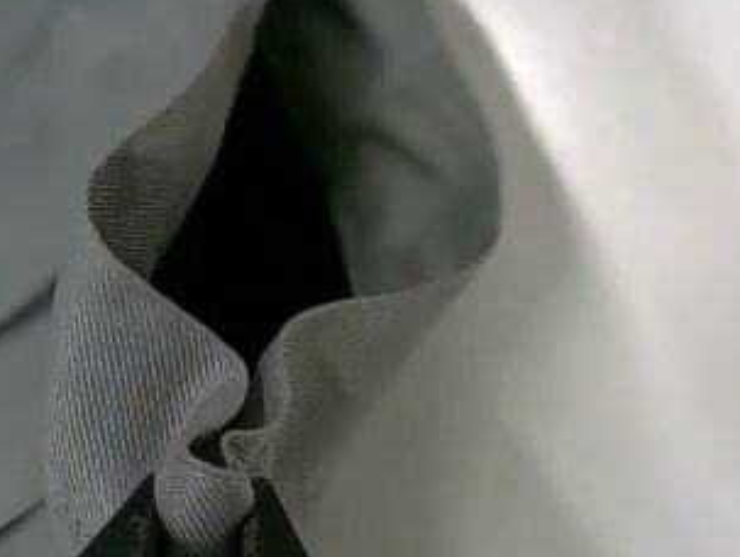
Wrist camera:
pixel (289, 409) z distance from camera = 15 centimeters
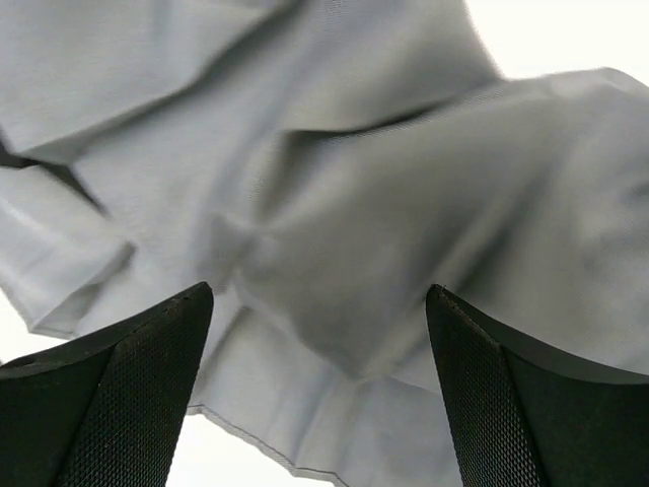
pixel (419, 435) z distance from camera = 23 centimeters
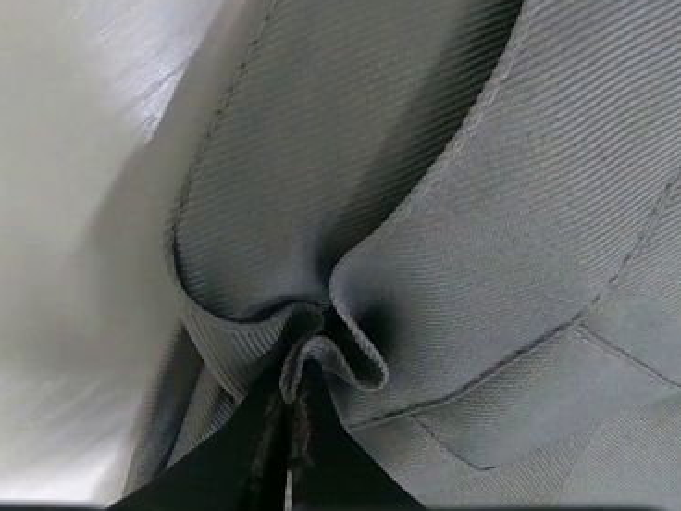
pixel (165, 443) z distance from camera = 15 centimeters
